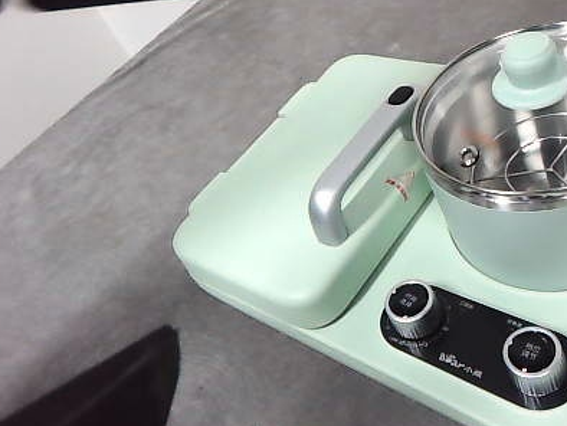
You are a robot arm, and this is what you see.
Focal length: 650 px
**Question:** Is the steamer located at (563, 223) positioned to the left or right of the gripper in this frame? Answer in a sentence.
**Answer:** Horizontally, the steamer located at (563, 223) is offset from the gripper to the right.

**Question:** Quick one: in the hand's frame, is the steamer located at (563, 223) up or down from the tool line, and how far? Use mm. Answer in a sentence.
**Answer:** For the arm to point straight at the steamer located at (563, 223), its up/down shift in the tool frame is 74 millimeters down.

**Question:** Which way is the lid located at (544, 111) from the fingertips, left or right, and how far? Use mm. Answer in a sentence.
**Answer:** In the left-right direction, the lid located at (544, 111) is displaced from the claw by 96 millimeters to the right.

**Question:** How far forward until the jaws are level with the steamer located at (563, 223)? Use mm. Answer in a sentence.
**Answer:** The steamer located at (563, 223) lies ahead of the gripper tips, along the gripper axis, by 220 millimeters.

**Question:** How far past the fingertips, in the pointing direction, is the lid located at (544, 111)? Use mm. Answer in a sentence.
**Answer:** In the gripper's forward direction, the gap from the tips to the lid located at (544, 111) measures 265 millimeters.

